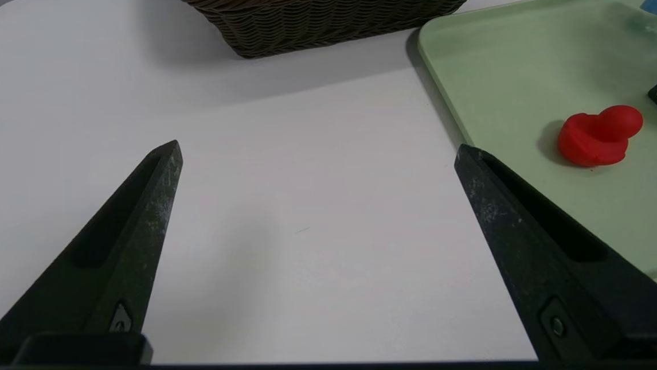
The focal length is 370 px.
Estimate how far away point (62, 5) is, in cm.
41.0
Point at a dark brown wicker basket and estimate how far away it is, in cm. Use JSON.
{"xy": [325, 2], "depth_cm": 29.3}
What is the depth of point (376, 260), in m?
0.264
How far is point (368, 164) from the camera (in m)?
0.300
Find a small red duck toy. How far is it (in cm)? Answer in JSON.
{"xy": [598, 134], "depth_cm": 27.5}
